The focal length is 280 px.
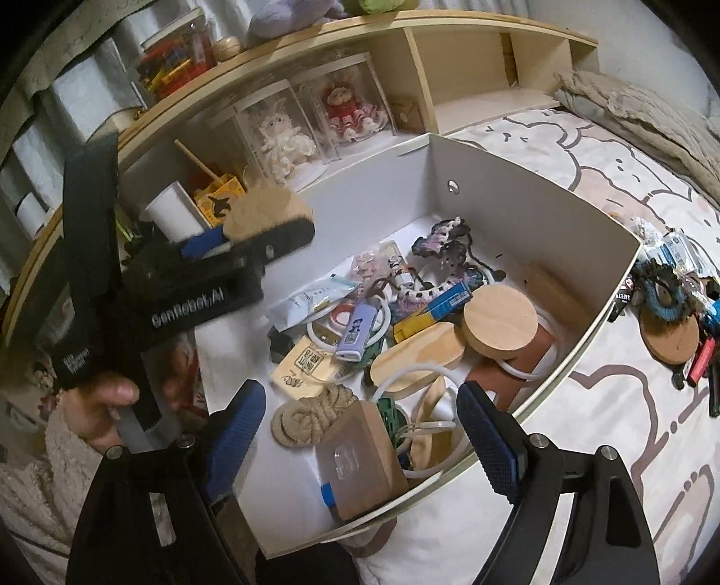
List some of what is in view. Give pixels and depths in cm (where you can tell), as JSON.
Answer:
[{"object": "box", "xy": [540, 216], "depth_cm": 21.0}, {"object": "white pouch", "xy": [306, 302], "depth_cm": 26.9}, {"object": "round wooden lid", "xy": [502, 322], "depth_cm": 20.7}, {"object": "square brown wooden block", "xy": [360, 459], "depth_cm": 16.1}, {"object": "oval board", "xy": [419, 360]}]

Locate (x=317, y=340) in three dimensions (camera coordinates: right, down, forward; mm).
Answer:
(-42, 28, 254)

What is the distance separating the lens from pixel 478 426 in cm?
8.9

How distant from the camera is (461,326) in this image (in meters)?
0.228

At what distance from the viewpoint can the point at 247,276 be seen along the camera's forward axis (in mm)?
103

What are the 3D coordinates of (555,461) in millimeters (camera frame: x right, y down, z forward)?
(57, 45, 59)

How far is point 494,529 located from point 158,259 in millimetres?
320

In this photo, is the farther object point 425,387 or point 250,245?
point 425,387

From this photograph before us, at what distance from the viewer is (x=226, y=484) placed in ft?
0.218

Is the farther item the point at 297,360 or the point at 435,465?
the point at 297,360

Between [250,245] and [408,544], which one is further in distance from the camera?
[408,544]

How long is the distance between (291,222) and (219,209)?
391 mm

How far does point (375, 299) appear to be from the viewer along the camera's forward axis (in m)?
0.278

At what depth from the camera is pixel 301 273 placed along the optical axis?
0.322 m

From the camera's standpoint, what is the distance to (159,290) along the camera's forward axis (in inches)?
3.69

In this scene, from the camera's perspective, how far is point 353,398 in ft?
0.728

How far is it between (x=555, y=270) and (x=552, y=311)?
0.135 ft

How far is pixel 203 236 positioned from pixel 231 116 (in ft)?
1.063
